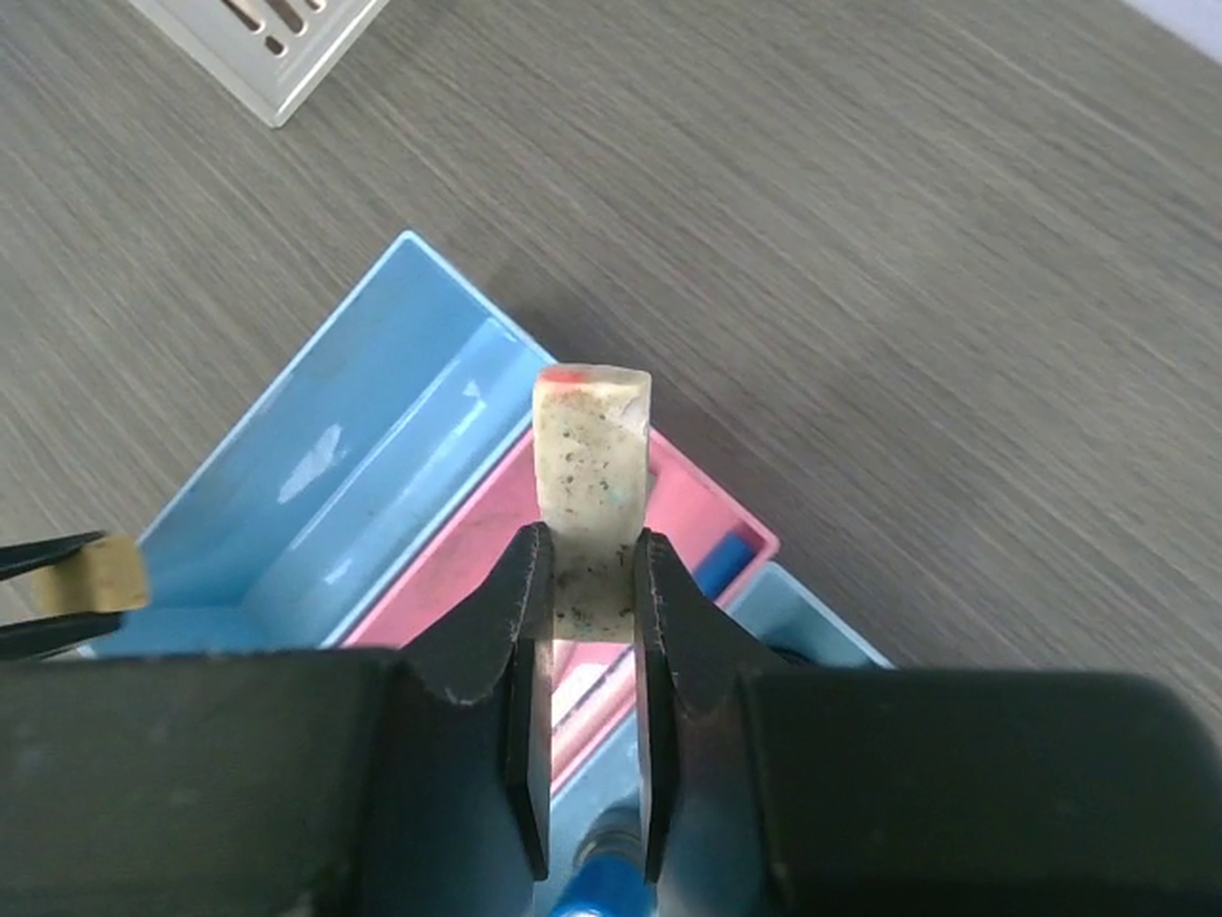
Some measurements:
Question: Is the white speckled eraser at column 592, row 409 small enough across to fit a 30mm opening? True or false?
Answer: true

Question: How long is the white speckled eraser at column 592, row 409 in reality, in mm?
Answer: approx. 52mm

Question: Can you estimate how wide the tan eraser at column 100, row 577 actually is, in mm?
Answer: approx. 18mm

